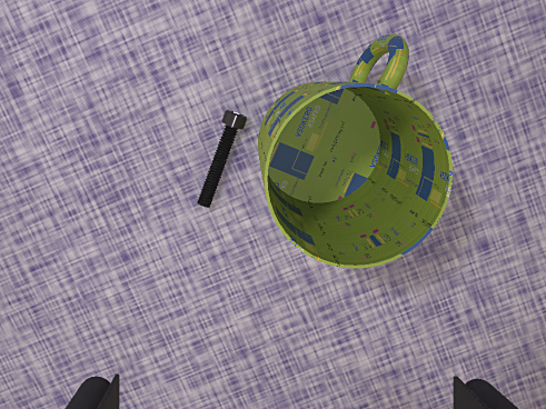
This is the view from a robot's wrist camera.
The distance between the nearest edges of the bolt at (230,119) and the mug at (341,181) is 1.0 centimeters.
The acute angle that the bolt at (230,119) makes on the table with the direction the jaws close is 70 degrees.
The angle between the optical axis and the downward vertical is 14 degrees.
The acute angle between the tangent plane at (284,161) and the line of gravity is 90 degrees.
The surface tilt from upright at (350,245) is 1 degree.
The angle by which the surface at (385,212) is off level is 88 degrees.
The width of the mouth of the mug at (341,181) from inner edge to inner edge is 8.8 centimeters.
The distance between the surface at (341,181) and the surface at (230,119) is 8.8 centimeters.
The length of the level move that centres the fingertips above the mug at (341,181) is 5.5 centimeters.
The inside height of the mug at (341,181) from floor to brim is 12.0 centimeters.
